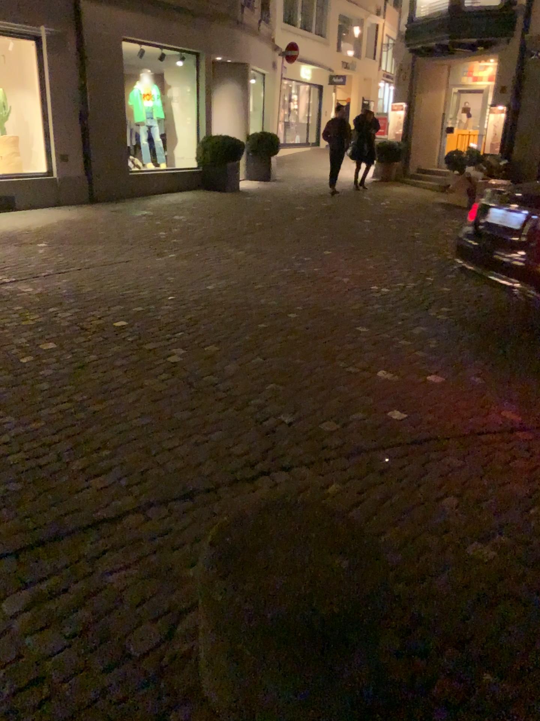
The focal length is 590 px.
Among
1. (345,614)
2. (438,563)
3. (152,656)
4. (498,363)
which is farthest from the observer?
(498,363)

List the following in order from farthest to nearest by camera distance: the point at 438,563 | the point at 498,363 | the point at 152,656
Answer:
1. the point at 498,363
2. the point at 438,563
3. the point at 152,656

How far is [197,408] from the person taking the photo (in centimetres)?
321

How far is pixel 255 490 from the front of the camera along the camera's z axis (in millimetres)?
2543

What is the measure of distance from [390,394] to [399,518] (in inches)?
47.7

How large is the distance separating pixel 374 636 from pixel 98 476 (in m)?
1.48

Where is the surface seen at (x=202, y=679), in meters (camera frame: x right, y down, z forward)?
(-0.17, 0.85, 1.55)

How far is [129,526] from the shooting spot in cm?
226

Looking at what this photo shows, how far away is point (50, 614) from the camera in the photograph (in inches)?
72.2

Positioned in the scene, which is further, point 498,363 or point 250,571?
point 498,363

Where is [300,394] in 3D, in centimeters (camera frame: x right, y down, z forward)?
(19, 24, 343)

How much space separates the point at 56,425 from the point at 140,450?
1.67 feet

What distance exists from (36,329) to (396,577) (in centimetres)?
320

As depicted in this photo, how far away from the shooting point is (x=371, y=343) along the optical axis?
13.9ft

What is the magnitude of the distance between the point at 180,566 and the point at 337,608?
84 cm

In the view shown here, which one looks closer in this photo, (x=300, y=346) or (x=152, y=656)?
(x=152, y=656)

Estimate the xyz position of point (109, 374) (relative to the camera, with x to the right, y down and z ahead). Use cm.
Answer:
(-96, 13, 357)

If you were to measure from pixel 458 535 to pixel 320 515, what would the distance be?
0.83 metres

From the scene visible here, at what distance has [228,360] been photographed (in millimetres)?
3846

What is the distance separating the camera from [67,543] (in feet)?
7.07

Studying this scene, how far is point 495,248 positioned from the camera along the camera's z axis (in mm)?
4500

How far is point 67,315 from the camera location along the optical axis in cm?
453
